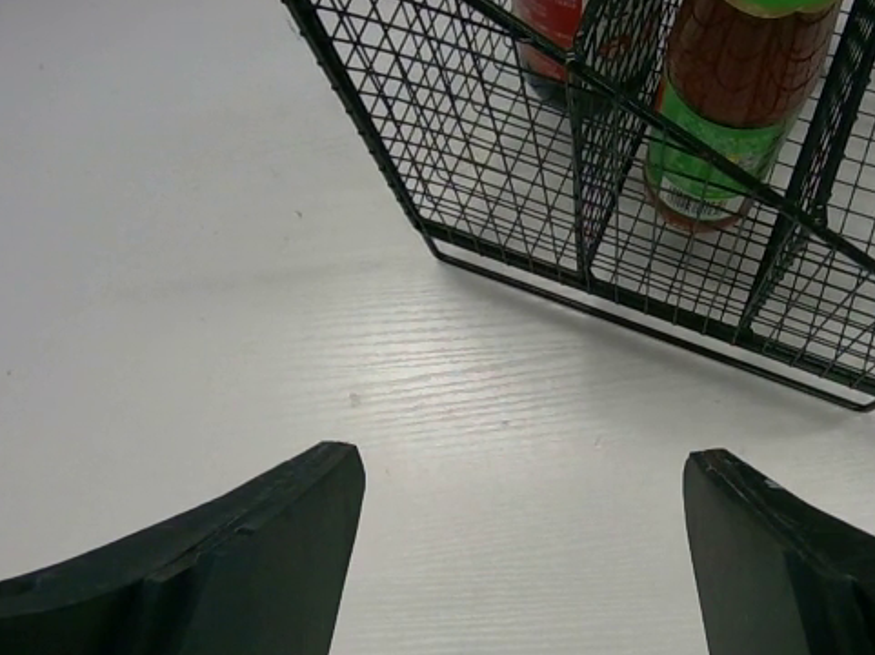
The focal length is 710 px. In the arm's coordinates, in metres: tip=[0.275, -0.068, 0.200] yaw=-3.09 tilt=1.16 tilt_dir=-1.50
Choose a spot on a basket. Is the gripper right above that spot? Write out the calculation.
Basket: at (517, 204)
Where the gripper would land: (550, 524)
Gap right in the picture ≈ -0.015 m
Gap up in the picture ≈ 0.154 m
Picture right, in the arm's axes = (cos(yaw), sin(yaw)) = (cos(-3.09), sin(-3.09)) = (-0.999, -0.052)
Picture up, in the arm's axes = (-sin(yaw), cos(yaw)) = (0.052, -0.999)
Move = gap right × picture right + gap up × picture up = -0.015 × (-0.999, -0.052) + 0.154 × (0.052, -0.999) = (0.023, -0.153) m
Target = tip + move = (0.275, -0.068) + (0.023, -0.153) = (0.298, -0.221) m
Length of the move = √(0.023² + (-0.153)²) = 0.155 m
Lined up (within 0.02 m)? 0.155 ≥ 0.02, so no
